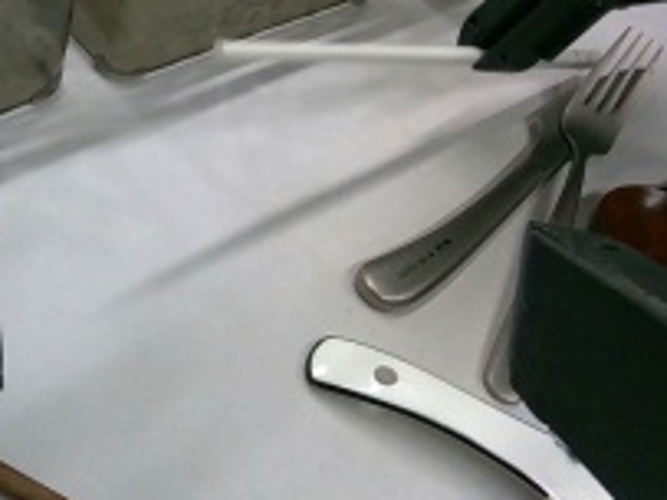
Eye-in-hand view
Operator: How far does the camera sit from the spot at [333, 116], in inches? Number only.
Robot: 10.8
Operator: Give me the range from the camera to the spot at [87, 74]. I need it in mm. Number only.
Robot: 234
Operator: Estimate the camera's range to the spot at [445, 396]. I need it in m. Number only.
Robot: 0.201
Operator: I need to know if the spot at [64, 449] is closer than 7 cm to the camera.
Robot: Nope
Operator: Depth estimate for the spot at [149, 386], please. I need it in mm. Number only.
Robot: 180
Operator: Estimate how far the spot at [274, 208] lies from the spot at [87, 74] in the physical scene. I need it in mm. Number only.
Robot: 80
